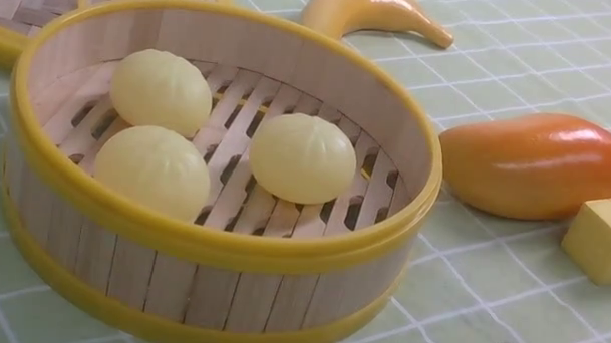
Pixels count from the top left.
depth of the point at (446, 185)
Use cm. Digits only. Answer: 58.1
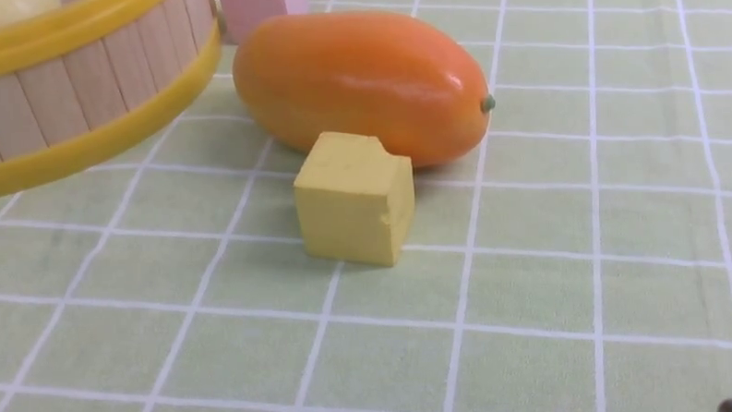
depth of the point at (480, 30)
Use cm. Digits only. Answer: 44.5
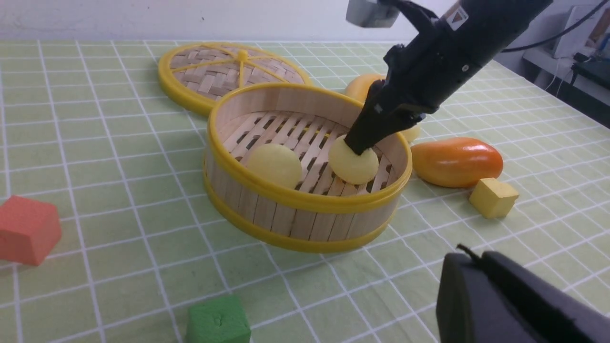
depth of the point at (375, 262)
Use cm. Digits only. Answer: 42.1
